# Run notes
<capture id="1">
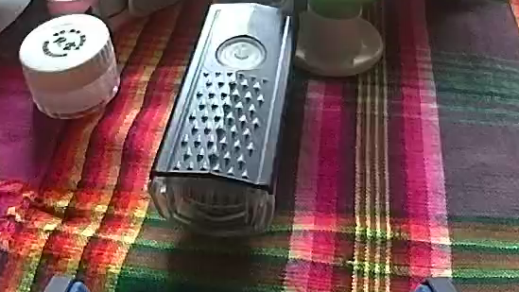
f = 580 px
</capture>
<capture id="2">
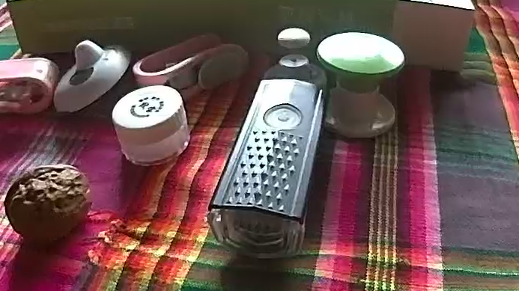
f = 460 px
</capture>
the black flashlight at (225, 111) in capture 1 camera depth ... 13.3 cm
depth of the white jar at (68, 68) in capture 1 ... 15.0 cm
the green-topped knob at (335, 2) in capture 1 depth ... 15.8 cm
